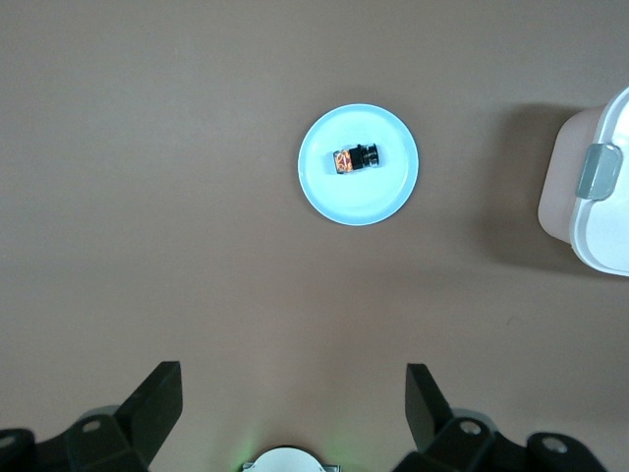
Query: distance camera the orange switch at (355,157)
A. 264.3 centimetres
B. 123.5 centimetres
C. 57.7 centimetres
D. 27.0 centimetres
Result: C.
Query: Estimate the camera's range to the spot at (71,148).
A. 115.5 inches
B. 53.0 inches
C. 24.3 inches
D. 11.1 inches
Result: C.
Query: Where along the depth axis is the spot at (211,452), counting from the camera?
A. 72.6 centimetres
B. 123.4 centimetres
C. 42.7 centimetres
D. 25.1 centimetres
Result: A.
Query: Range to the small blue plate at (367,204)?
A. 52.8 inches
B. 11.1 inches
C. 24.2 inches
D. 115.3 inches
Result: C.
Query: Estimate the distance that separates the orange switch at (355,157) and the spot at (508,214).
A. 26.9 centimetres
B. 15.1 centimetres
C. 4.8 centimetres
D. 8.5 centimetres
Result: A.
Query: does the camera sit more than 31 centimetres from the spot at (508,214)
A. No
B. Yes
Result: B.
